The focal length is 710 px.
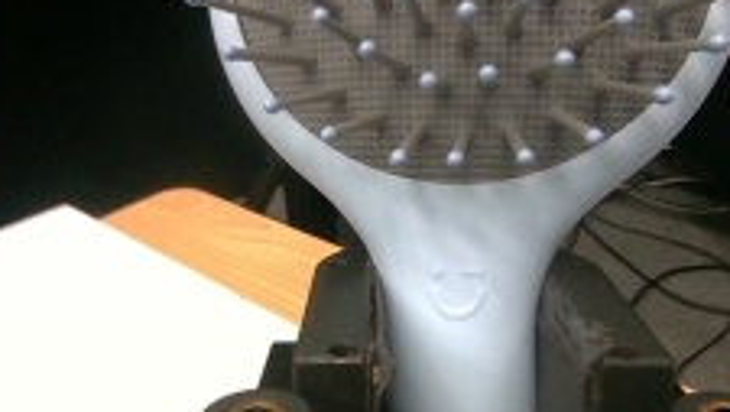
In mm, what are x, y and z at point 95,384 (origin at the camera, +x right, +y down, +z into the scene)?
(-129, 86, 335)

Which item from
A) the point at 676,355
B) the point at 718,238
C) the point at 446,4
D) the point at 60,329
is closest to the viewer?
the point at 446,4

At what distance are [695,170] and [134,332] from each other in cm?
171.2

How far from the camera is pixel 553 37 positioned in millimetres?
83

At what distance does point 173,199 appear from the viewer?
1.832 feet

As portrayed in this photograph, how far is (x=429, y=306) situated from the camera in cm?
8.7

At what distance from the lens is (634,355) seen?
73 millimetres

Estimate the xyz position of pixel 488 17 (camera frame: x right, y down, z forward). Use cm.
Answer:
(1.4, -2.1, 8.3)

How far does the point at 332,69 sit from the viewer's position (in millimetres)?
84

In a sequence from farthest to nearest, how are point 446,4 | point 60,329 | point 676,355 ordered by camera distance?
point 676,355 > point 60,329 > point 446,4

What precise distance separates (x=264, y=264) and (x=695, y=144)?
5.107 ft

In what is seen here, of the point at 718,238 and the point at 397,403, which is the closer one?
the point at 397,403

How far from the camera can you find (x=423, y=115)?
83 millimetres

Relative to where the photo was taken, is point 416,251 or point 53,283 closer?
point 416,251

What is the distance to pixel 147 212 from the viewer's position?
541 millimetres

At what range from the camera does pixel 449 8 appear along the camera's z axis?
0.083 metres

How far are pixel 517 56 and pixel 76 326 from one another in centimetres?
35.4

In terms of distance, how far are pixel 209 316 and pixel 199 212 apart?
0.168 m

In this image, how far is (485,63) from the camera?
8.3cm

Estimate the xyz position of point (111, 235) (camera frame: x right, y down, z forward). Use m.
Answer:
(-0.168, 0.020, 0.472)

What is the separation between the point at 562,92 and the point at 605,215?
1.795 meters

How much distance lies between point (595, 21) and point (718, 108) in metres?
1.730

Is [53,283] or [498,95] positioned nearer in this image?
[498,95]
